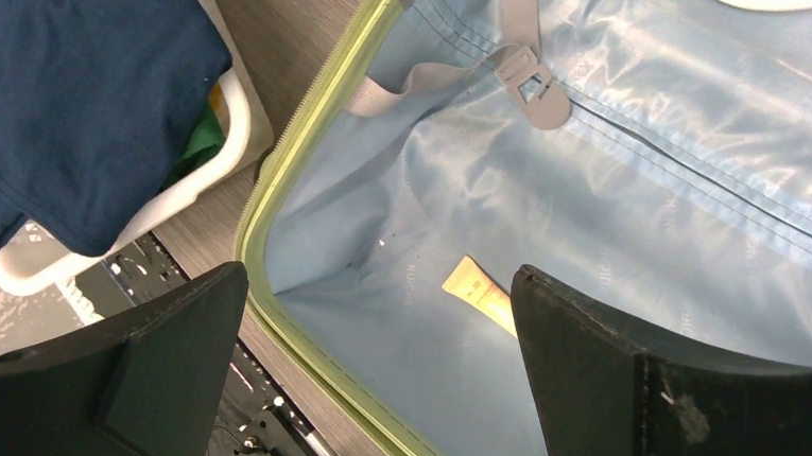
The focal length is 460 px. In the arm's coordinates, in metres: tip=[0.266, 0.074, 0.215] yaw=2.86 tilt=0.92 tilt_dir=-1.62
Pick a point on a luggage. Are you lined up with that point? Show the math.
Luggage: pixel (619, 161)
Going straight down, the gripper lands at: (456, 246)
Gap right in the image ~ 0.109 m
Gap up in the image ~ 0.058 m
Image right, in the arm's axes = (cos(yaw), sin(yaw)) = (cos(2.86), sin(2.86)) = (-0.961, 0.278)
Image up, in the arm's axes = (-sin(yaw), cos(yaw)) = (-0.278, -0.961)
Move = gap right * image right + gap up * image up = 0.109 * (-0.961, 0.278) + 0.058 * (-0.278, -0.961) = (-0.121, -0.025) m
Goal = tip + move = (0.266, 0.074) + (-0.121, -0.025) = (0.145, 0.049) m
Distance to move = sqrt((-0.121)**2 + (-0.025)**2) = 0.124 m
Lined up (within 0.02 m)? 0.124 >= 0.02, so no
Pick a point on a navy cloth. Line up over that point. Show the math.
Navy cloth: pixel (87, 55)
Going straight down, the gripper lands at: (456, 246)
Gap right in the image ~ -0.211 m
Gap up in the image ~ 0.122 m
Image right, in the arm's axes = (cos(yaw), sin(yaw)) = (cos(2.86), sin(2.86)) = (-0.961, 0.278)
Image up, in the arm's axes = (-sin(yaw), cos(yaw)) = (-0.278, -0.961)
Move = gap right * image right + gap up * image up = -0.211 * (-0.961, 0.278) + 0.122 * (-0.278, -0.961) = (0.169, -0.176) m
Goal = tip + move = (0.266, 0.074) + (0.169, -0.176) = (0.435, -0.102) m
Distance to move = sqrt(0.169**2 + (-0.176)**2) = 0.244 m
Already lined up (within 0.02 m)? 0.244 >= 0.02, so no
